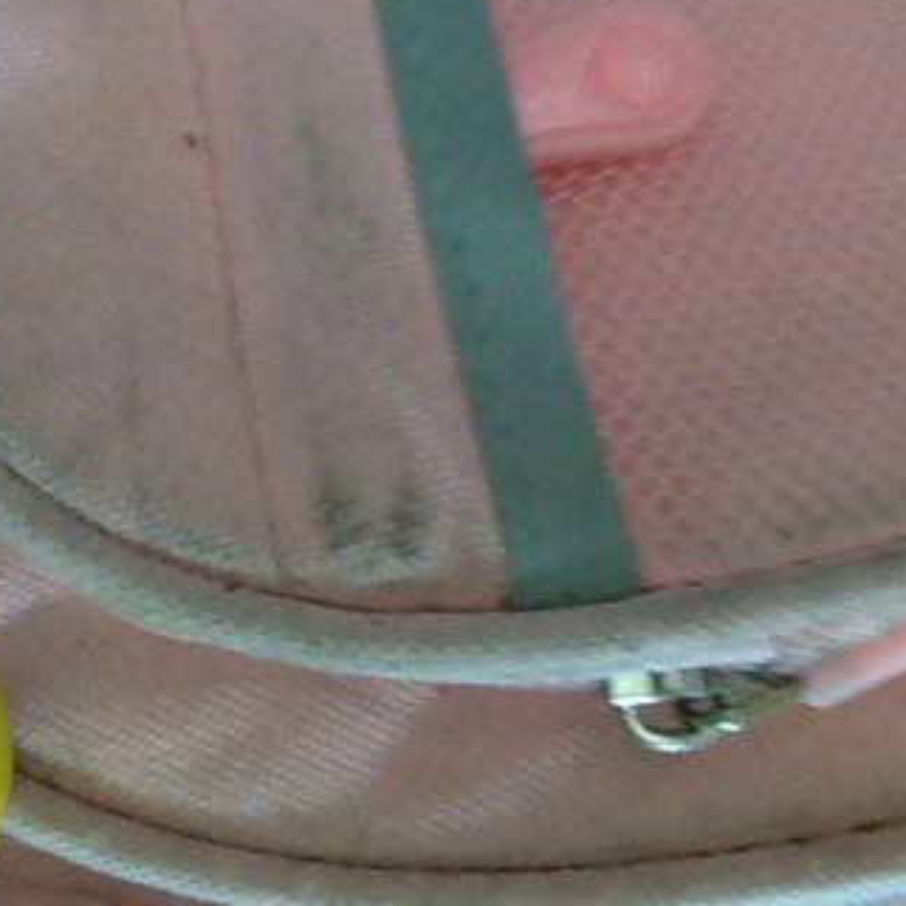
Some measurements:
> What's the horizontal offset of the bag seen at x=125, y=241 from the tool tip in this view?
35 millimeters to the left
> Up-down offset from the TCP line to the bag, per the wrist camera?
34 millimeters up
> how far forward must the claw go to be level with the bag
19 millimeters
